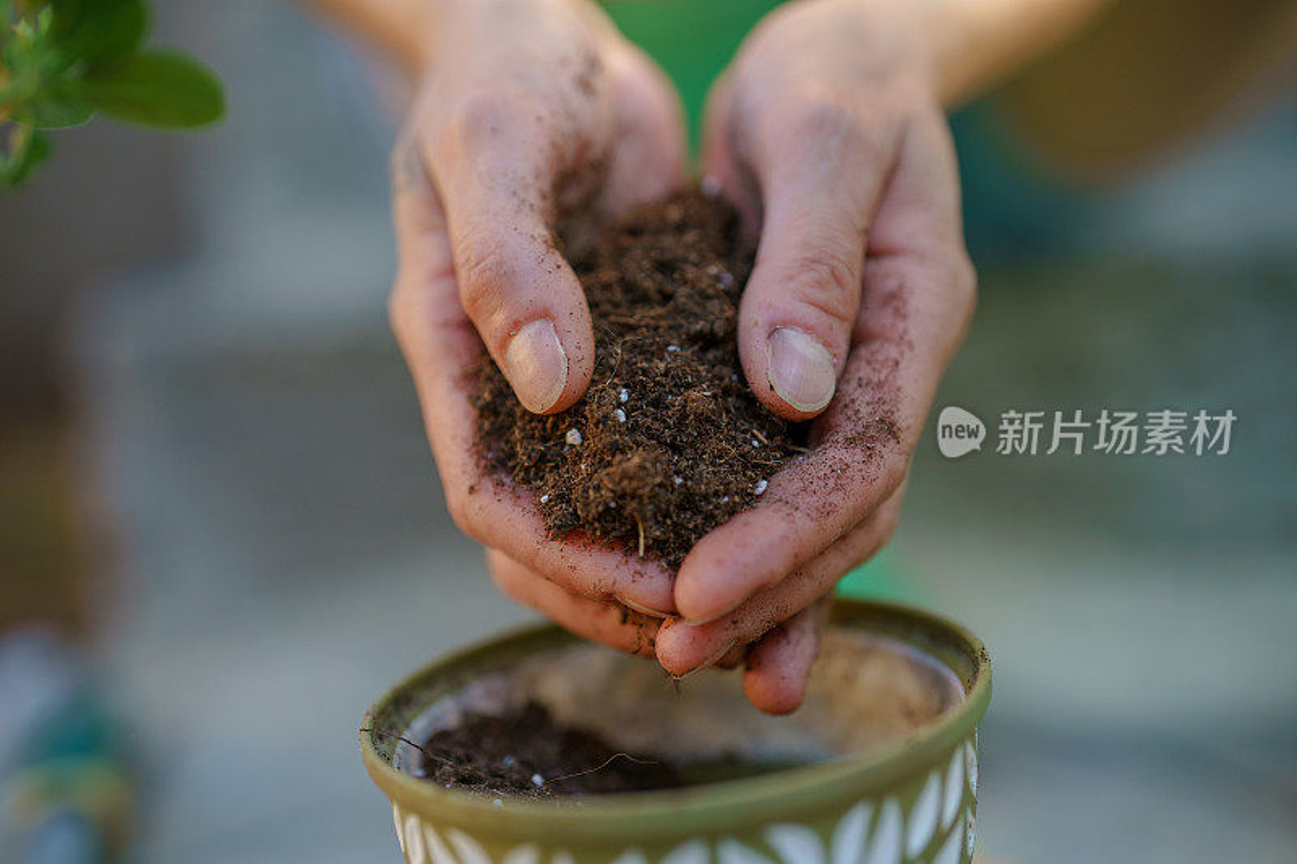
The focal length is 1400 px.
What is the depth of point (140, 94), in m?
0.50
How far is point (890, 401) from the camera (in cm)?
46.9
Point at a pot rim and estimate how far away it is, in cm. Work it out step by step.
Position in the image: (720, 793)
Edge pixels: (394, 798), (983, 710)
Span in the image = sqrt((983 - 394)^2 + (798 - 710)^2) = 596 px
Real span ≈ 15.0 cm
Distance from the camera = focal length * real span / span in the image = 1400 * 15.0 / 596 = 35.2 cm
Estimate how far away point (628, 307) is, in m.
0.50
